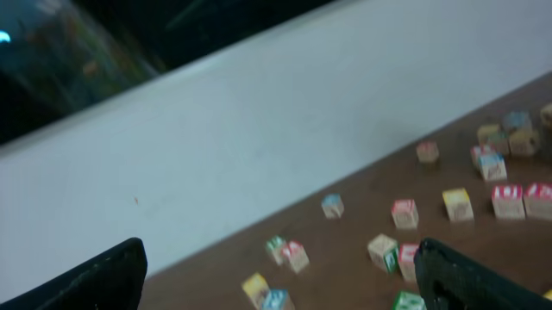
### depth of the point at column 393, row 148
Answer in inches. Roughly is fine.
Around 27 inches.

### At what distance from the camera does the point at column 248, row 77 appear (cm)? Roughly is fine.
Its depth is about 59 centimeters.

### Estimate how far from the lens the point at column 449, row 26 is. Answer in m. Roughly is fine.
Estimated at 0.66 meters.

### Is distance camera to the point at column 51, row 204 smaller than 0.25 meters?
No

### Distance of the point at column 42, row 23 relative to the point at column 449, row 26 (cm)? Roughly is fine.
Best guess: 87 centimeters.

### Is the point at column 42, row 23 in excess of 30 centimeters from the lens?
Yes

